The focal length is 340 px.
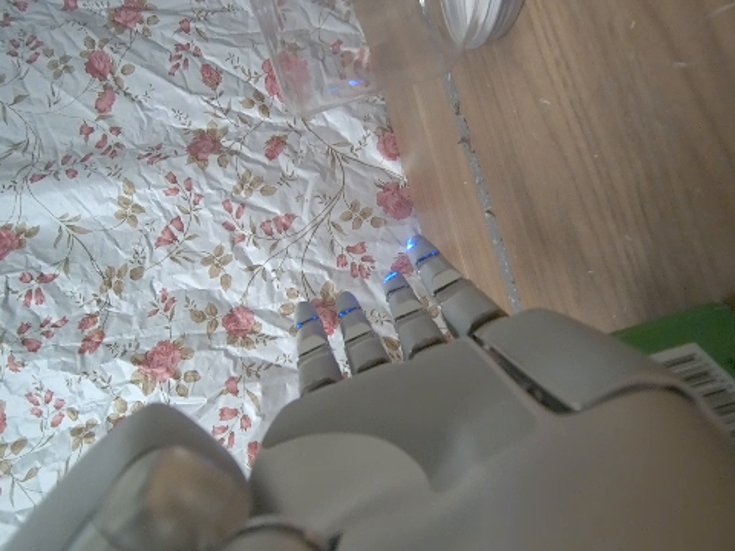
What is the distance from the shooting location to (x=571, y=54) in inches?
5.92

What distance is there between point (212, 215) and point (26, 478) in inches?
16.63

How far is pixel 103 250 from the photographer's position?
20.89 inches

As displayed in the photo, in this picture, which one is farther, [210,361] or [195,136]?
[195,136]

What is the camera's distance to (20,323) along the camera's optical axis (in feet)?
1.633

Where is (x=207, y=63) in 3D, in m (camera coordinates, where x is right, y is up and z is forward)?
(-0.271, 0.329, 0.585)

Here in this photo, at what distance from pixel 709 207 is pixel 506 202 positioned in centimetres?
13.8

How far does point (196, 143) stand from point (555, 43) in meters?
0.553

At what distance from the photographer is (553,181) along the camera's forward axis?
18.4cm

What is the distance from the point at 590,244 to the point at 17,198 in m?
0.771

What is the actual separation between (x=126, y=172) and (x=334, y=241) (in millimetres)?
350

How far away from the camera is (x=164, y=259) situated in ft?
1.722

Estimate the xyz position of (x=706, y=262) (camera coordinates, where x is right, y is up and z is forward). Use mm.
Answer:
(112, 4, 114)

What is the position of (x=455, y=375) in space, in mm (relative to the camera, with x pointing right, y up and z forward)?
(17, -18, 67)

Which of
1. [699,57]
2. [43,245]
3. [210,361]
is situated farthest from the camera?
[43,245]

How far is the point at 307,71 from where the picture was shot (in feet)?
0.658

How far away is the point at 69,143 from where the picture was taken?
0.570 metres

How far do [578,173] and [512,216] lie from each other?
0.244 ft

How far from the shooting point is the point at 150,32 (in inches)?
23.50

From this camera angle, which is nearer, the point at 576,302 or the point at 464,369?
the point at 464,369

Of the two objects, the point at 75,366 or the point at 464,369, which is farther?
the point at 75,366

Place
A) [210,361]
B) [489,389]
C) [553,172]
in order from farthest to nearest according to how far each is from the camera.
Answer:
[210,361] → [553,172] → [489,389]

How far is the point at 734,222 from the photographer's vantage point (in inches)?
4.07
